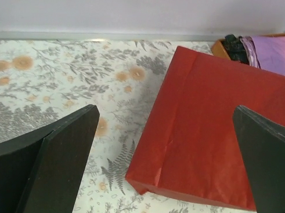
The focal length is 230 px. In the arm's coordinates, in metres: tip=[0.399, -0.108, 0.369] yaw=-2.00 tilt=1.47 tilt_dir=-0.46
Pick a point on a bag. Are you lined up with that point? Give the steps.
Bag: pixel (215, 124)
Going straight down, the gripper lands at: (98, 187)
Gap right in the picture ≈ 0.153 m
Gap up in the picture ≈ 0.081 m
Picture right, in the arm's axes = (cos(yaw), sin(yaw)) = (cos(-2.00), sin(-2.00)) = (-0.416, -0.909)
Picture up, in the arm's axes = (-sin(yaw), cos(yaw)) = (0.909, -0.416)
Move = gap right × picture right + gap up × picture up = 0.153 × (-0.416, -0.909) + 0.081 × (0.909, -0.416) = (0.010, -0.173) m
Target = tip + move = (0.399, -0.108) + (0.010, -0.173) = (0.409, -0.281) m
Length of the move = √(0.010² + (-0.173)²) = 0.173 m
Lined up (within 0.02 m)? 0.173 ≥ 0.02, so no
